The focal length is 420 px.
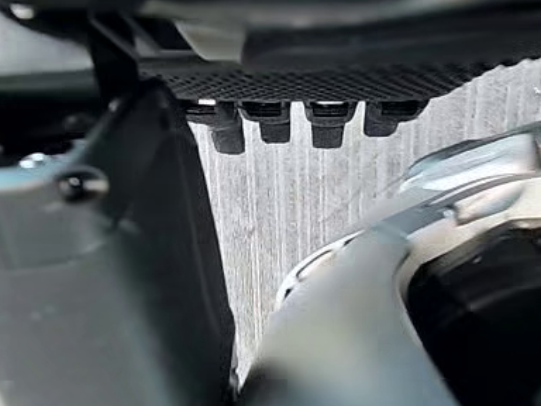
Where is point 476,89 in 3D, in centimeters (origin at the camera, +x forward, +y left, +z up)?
(58.9, -28.9, 15.8)

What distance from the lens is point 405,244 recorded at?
0.386ft

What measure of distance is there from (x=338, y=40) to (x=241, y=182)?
2.191 ft

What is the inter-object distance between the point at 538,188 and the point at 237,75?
116 millimetres

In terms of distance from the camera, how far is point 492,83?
0.58m

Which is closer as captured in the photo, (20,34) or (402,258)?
(20,34)

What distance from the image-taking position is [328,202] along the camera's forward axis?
0.68 m

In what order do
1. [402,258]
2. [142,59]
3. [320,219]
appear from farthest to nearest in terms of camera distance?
1. [320,219]
2. [402,258]
3. [142,59]

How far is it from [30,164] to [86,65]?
0.047 ft

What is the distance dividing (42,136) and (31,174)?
1.3 cm

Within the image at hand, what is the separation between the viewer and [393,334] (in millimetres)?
72

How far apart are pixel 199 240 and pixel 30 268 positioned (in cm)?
2.2

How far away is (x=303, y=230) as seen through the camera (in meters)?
0.71

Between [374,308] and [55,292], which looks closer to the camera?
[55,292]

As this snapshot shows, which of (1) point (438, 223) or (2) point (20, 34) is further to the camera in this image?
(1) point (438, 223)

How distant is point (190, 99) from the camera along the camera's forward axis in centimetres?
9.8

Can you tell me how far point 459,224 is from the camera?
0.13m

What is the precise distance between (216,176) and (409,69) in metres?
0.67

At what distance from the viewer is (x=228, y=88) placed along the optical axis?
0.09 m

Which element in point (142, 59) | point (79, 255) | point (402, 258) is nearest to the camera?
point (79, 255)

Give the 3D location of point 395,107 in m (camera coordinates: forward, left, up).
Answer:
(0.112, -0.033, 0.025)

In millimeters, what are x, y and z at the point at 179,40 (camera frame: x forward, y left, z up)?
(63, 13, 23)

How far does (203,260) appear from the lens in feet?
0.21
